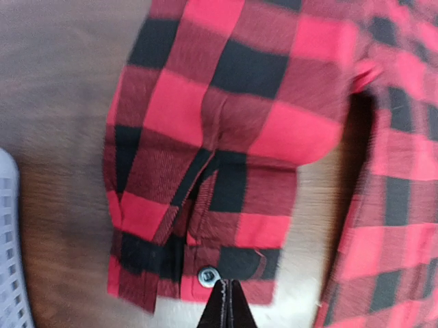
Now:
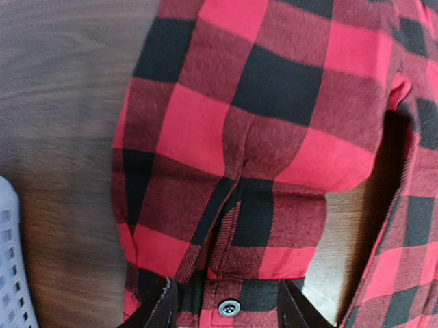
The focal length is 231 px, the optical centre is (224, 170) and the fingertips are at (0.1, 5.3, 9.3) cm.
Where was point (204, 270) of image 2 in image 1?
[184, 236]
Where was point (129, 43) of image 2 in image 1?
[124, 37]
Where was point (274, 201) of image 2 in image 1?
[247, 170]
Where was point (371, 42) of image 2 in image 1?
[334, 32]
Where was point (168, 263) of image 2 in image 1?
[149, 225]
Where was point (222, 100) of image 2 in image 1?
[201, 82]
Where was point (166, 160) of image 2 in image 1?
[152, 134]
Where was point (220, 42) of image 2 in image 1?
[200, 35]
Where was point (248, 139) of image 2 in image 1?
[223, 113]
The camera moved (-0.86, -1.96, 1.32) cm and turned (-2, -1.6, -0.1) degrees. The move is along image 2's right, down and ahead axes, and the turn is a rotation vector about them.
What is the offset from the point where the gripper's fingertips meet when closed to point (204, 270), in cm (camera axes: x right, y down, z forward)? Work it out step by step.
Same point in image 1: (184, 236)
Lens distortion: too large to triangulate
Depth ≈ 11.0 cm
Right of the camera ≈ -1.1 cm
Down from the camera ≈ 5.1 cm
Offset = (right, down, depth) − fingertips = (-1.1, 5.1, 11.0) − (0.1, 5.3, 9.3) = (-1.2, -0.2, 1.7) cm
Would the fingertips close on that exact spot? no
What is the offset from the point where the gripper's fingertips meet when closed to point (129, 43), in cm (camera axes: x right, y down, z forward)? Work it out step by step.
Same point in image 1: (124, 37)
Lens distortion: too large to triangulate
Depth ≈ 11.0 cm
Right of the camera ≈ -5.4 cm
Down from the camera ≈ -7.3 cm
Offset = (right, down, depth) − fingertips = (-5.4, -7.3, 11.0) − (0.1, 5.3, 9.3) = (-5.5, -12.6, 1.7) cm
Would the fingertips close on that exact spot? no
